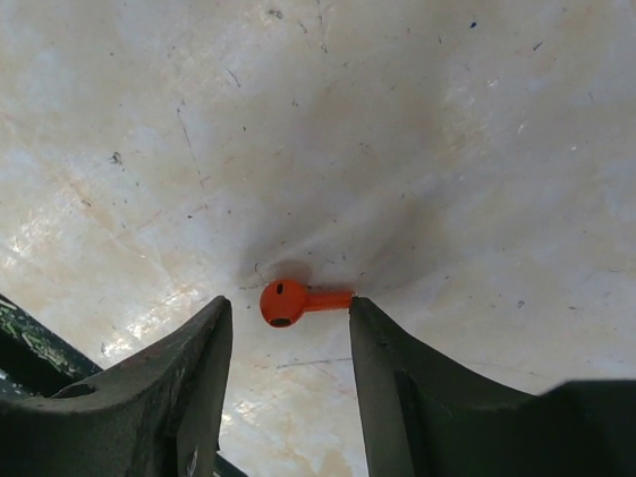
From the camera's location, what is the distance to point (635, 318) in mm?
150

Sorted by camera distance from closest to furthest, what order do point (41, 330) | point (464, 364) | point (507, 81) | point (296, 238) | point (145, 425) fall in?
point (145, 425)
point (507, 81)
point (296, 238)
point (464, 364)
point (41, 330)

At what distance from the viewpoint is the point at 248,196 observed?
0.452 feet

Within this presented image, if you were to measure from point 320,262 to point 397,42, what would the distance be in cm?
7.0

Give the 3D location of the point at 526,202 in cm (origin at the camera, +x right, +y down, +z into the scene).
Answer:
(6.1, -1.1, 13.1)

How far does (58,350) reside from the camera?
20.9 cm

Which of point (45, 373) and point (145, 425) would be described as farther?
point (45, 373)

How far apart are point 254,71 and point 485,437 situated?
10.2cm

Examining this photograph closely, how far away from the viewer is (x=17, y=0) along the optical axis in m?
0.113

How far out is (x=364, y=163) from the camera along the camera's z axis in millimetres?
129

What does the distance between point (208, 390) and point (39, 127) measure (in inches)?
3.72

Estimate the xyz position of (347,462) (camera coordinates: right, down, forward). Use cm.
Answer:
(1.4, 10.6, 20.7)

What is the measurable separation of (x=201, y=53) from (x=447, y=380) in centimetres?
9.9

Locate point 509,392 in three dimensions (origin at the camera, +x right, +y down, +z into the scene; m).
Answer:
(0.032, 0.025, 0.073)

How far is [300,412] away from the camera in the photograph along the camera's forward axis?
0.624 feet

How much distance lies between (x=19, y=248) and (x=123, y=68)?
0.082 metres

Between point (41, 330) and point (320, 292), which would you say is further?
point (41, 330)

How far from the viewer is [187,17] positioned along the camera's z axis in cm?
11.2

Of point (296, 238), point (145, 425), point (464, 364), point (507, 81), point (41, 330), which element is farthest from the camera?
point (41, 330)

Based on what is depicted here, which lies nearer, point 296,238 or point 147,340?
point 296,238

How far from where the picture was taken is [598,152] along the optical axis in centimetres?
12.2

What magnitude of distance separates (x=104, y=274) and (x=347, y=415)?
114 millimetres

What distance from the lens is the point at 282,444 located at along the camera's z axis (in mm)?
204
